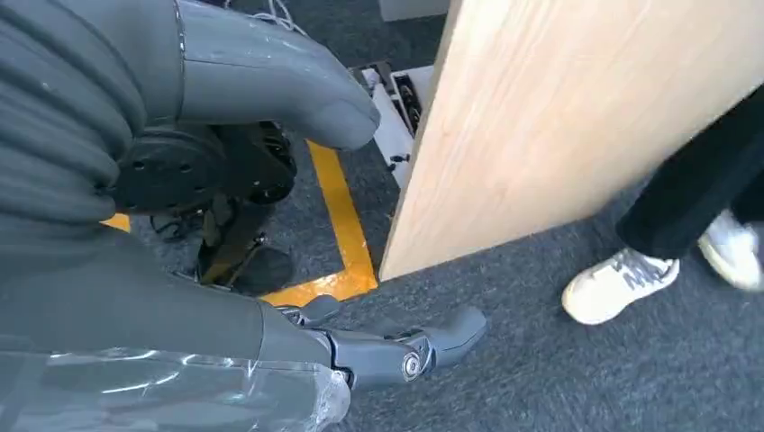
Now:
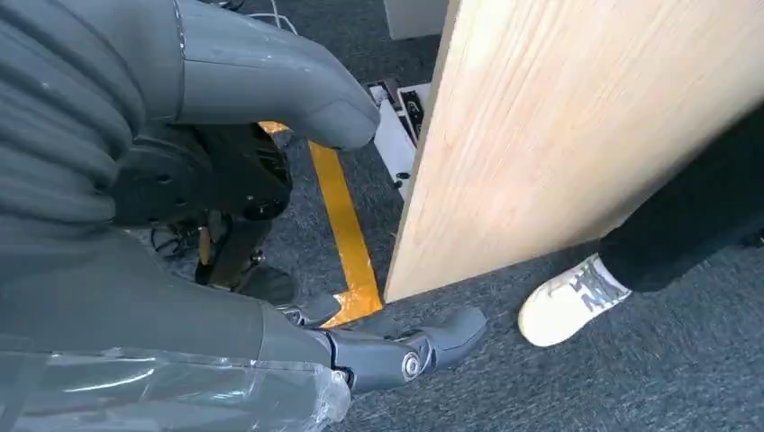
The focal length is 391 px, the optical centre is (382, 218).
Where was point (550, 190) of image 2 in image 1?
[538, 173]
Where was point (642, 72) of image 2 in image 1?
[627, 63]
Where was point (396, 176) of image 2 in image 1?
[390, 160]
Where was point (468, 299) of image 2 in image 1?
[459, 277]
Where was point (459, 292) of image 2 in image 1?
[450, 271]
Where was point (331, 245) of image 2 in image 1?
[327, 226]
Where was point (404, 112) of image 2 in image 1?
[397, 96]
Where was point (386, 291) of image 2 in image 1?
[382, 270]
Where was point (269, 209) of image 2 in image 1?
[275, 193]
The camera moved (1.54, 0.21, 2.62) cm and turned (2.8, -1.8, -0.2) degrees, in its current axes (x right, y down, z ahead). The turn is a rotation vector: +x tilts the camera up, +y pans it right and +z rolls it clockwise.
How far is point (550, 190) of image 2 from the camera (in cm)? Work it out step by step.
Same point in image 1: (538, 173)
Lens distortion: small
Corrected for the turn = (538, 173) rotated by (-2.8, 1.8, 0.2) degrees = (552, 192)
Disparity in x = 552 - 550 = 2 px, too small to triangulate
Depth by eye ~ 59.1 cm
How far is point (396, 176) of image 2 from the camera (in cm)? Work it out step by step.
Same point in image 1: (390, 160)
Lens distortion: small
Corrected for the turn = (390, 160) rotated by (-2.8, 1.8, 0.2) degrees = (402, 179)
Disparity in x = 402 - 396 = 6 px, too small to triangulate
Depth by eye ~ 92.0 cm
